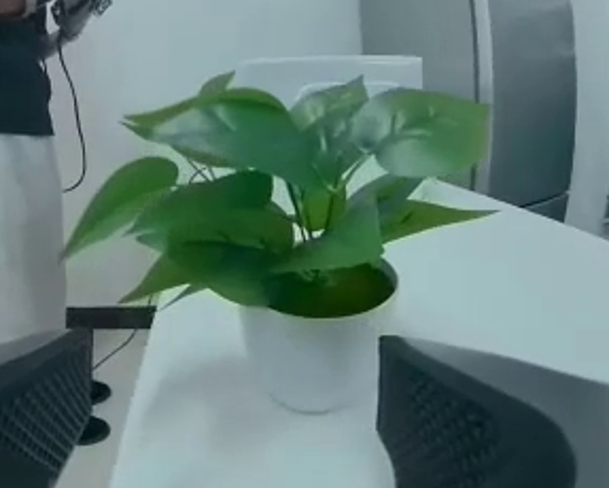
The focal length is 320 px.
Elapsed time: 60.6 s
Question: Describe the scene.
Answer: A leafy green plant in a white pot stands on a white table, with two dark gripper fingers reaching in from the bottom corners. A person in a dark top and light-coloured bottoms is partly visible on the left. The background has pale walls and a grey, cabinet-like surface on the right.

Question: What distance is the surface at [470, 315] from the camera at in millimeters? No need to be exact. Tell me briefly.
Answer: Close to 299 millimetres.

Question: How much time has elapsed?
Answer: 60.6 seconds have elapsed.

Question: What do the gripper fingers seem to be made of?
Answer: They seem to be made of dark plastic or rubber.

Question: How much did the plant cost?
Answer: I can't tell the plant's price from the photo.

